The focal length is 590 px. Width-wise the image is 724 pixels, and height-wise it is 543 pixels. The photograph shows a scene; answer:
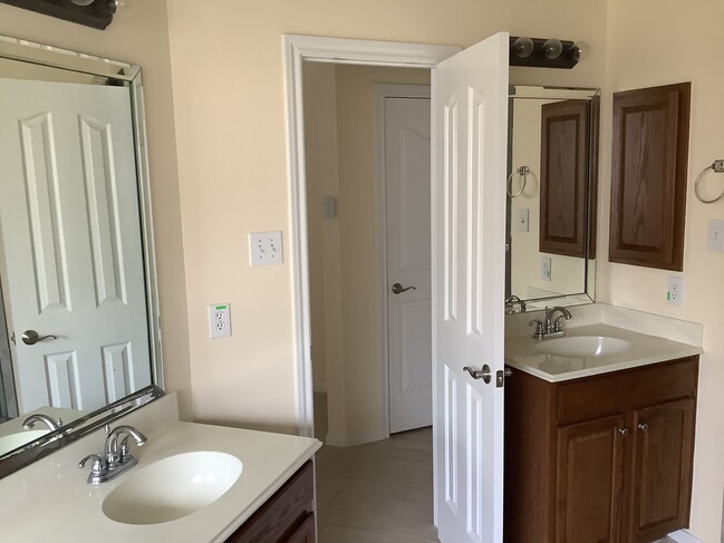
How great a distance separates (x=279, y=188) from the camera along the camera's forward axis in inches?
84.5

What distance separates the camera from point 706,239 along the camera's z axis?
2.37m

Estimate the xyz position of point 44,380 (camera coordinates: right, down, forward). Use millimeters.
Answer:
(-845, 291, 1562)

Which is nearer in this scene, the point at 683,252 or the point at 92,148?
the point at 92,148

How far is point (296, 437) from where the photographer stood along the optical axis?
1.87 metres

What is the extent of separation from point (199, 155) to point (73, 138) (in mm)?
447

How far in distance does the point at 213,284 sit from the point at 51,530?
3.07ft

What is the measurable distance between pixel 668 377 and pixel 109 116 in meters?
2.29

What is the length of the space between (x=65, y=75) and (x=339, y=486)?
7.90 feet

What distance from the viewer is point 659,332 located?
2.59 metres

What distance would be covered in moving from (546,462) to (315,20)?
1832 millimetres

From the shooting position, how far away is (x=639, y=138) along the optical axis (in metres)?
2.59

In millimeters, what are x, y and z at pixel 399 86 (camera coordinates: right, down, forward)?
(227, -1109, 3522)

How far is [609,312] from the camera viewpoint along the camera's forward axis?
9.33ft

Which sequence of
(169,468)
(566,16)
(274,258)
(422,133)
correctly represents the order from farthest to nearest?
(422,133) → (566,16) → (274,258) → (169,468)

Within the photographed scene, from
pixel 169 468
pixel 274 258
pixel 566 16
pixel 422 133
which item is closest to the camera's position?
pixel 169 468

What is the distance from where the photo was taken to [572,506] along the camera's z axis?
7.33 feet

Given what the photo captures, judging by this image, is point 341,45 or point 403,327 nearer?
point 341,45

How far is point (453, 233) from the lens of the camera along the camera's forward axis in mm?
2338

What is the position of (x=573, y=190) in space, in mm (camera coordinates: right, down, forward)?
(1004, -386, 2786)

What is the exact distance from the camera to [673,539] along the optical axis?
8.43 feet

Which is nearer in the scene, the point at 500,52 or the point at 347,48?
the point at 500,52

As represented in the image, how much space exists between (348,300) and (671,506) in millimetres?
1928
